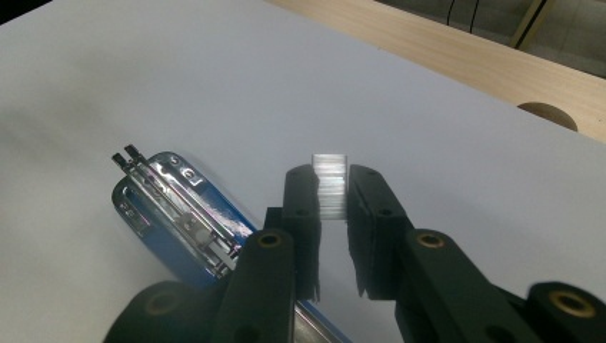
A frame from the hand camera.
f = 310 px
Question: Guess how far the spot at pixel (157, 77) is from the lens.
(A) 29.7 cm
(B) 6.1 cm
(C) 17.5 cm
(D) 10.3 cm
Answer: (A) 29.7 cm

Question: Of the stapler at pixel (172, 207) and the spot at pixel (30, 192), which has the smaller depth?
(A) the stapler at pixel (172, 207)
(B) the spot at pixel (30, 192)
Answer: (A) the stapler at pixel (172, 207)

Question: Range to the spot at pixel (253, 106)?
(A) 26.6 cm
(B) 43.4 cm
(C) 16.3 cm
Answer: (A) 26.6 cm

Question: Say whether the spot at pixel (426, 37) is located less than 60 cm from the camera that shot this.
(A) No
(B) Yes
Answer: (B) Yes

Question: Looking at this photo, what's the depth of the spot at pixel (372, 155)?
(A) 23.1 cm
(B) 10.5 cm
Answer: (A) 23.1 cm

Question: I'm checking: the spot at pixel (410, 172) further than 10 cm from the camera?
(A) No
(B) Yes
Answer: (B) Yes

